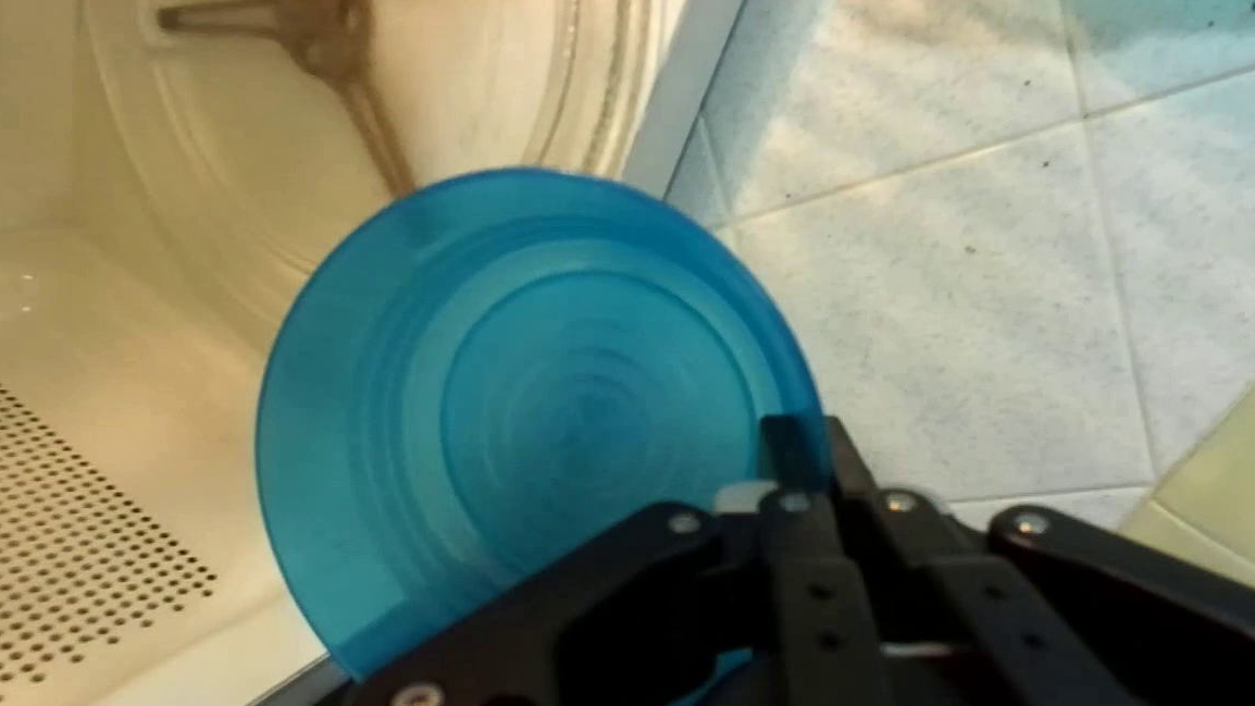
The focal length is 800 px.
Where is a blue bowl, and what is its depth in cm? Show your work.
Location: (559, 408)
Edges: (259, 498), (741, 264)
Apparent span = √((741 - 259)² + (498 - 264)²) = 536 px
Physical span ≈ 11.1 cm
Distance from the camera = focal length · physical span / apparent span = 800 · 11.1 / 536 = 16.6 cm
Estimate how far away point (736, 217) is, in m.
0.274
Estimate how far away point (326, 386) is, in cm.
17.1
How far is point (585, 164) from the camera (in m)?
0.240
